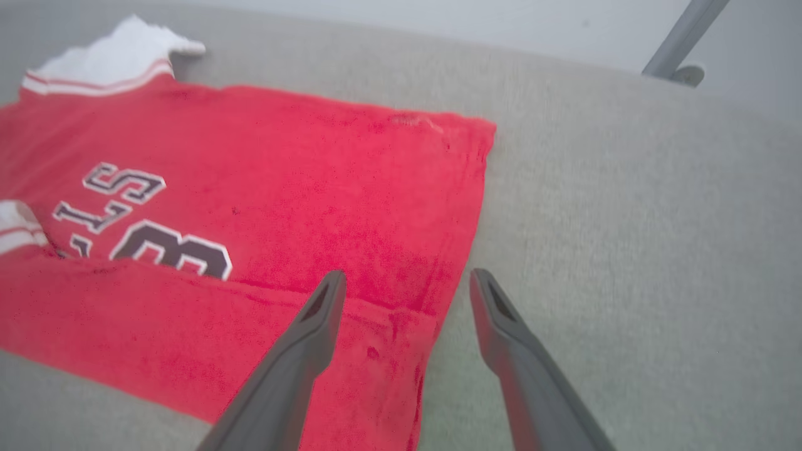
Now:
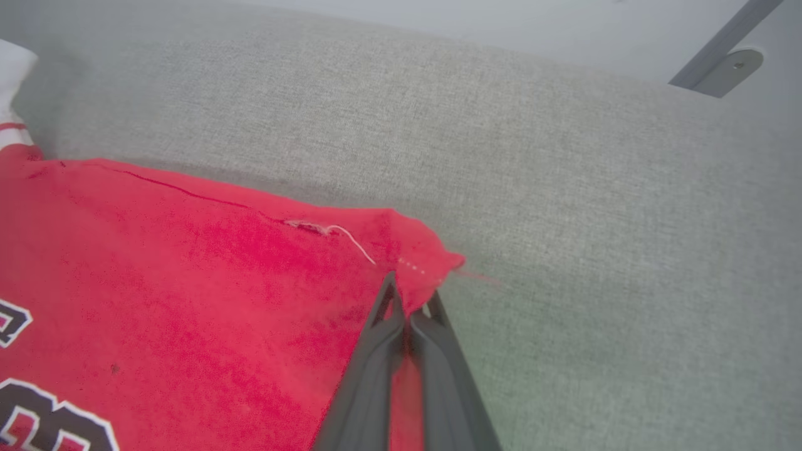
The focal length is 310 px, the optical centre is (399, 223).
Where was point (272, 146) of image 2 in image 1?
[348, 87]
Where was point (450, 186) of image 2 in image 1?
[473, 111]
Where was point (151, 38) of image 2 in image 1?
[254, 28]
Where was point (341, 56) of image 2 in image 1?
[393, 40]
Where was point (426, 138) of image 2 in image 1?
[455, 85]
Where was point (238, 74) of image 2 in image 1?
[321, 49]
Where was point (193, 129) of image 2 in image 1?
[290, 78]
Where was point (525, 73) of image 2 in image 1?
[522, 52]
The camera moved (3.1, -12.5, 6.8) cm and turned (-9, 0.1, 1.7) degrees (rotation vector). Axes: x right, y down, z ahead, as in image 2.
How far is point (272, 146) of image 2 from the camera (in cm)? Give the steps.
Same point in image 1: (348, 87)
Lens distortion: small
Corrected for the turn = (348, 87) rotated by (9, -0.1, -1.7) degrees = (338, 26)
Shift in y = 26 - 146 = -120 px
Pixels from centre = 26 - 223 = -197 px
Depth = (focal length * move down - pixels from centre * move ahead) / shift = (310 * (-12.5) - (-197) * 6.8) / (-120) = (-3875 - (-1339.6)) / (-120) = -2535.4 / (-120) = 21.1 cm
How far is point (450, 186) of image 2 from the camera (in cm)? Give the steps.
Same point in image 1: (473, 111)
Lens distortion: small
Corrected for the turn = (473, 111) rotated by (9, -0.1, -1.7) degrees = (474, 50)
Shift in y = 50 - 186 = -136 px
Pixels from centre = 50 - 223 = -173 px
Depth = (focal length * move down - pixels from centre * move ahead) / shift = (310 * (-12.5) - (-173) * 6.8) / (-136) = (-3875 - (-1176.4)) / (-136) = -2698.6 / (-136) = 19.8 cm
